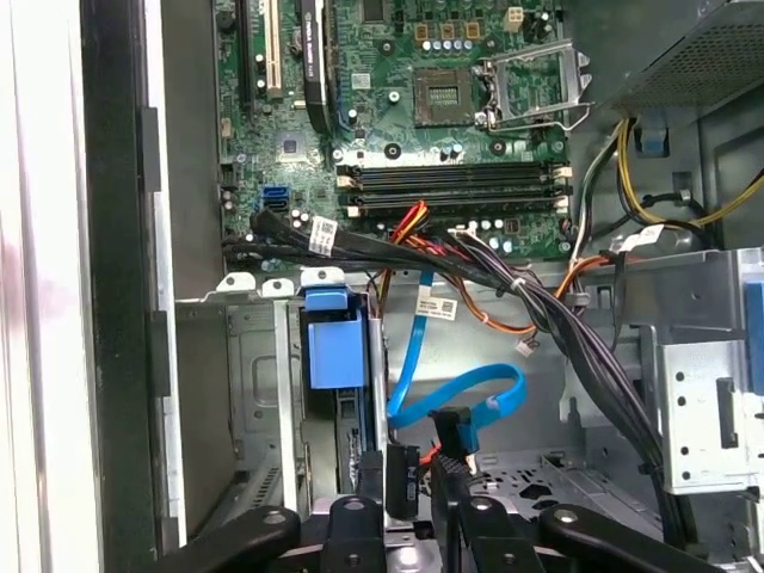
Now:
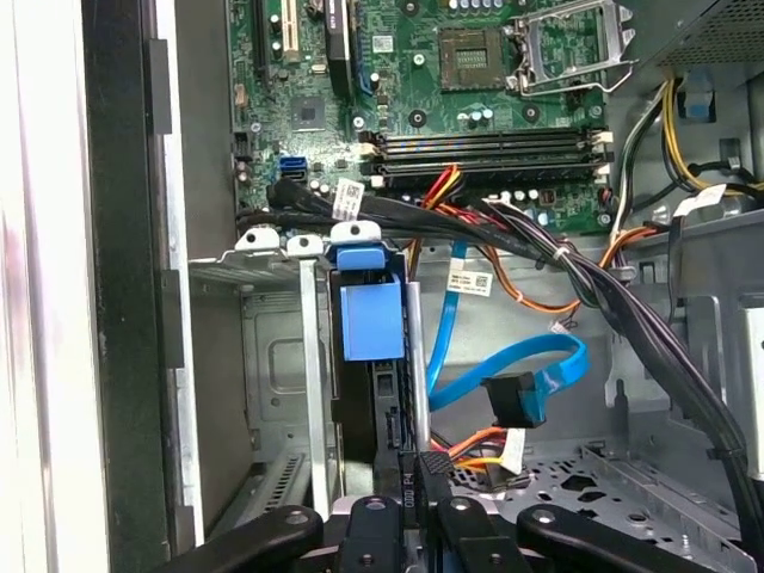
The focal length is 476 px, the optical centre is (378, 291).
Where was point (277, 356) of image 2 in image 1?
[260, 371]
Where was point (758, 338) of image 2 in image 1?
[674, 371]
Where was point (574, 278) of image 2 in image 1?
[529, 307]
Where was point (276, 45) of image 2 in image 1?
[260, 83]
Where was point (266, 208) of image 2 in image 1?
[250, 235]
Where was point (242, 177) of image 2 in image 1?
[228, 205]
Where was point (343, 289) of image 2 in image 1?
[310, 326]
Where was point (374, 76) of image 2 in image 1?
[352, 113]
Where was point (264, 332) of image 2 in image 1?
[248, 349]
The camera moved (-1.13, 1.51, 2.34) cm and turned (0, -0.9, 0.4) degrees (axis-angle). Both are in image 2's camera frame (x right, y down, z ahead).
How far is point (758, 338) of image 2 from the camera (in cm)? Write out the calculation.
Same point in image 1: (674, 371)
Lens distortion: small
With the camera's turn undone = (674, 371) rotated by (0, 0.9, -0.4) degrees = (685, 370)
Disparity in x = 685 - 758 = -73 px
Pixels from centre = 685 - 378 = 307 px
Depth = (focal length * move right - pixels from centre * move ahead) / disparity = (476 * (-1.13) - 307 * 2.34) / (-73) = (-537.88 - 718.38) / (-73) = -1256.26 / (-73) = 17.2 cm
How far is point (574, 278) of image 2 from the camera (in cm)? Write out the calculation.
Same point in image 1: (529, 307)
Lens distortion: small
With the camera's turn undone = (529, 307) rotated by (0, 0.9, -0.4) degrees = (537, 306)
Disparity in x = 537 - 574 = -37 px
Pixels from centre = 537 - 378 = 159 px
Depth = (focal length * move right - pixels from centre * move ahead) / disparity = (476 * (-1.13) - 159 * 2.34) / (-37) = (-537.88 - 372.06) / (-37) = -909.94 / (-37) = 24.6 cm
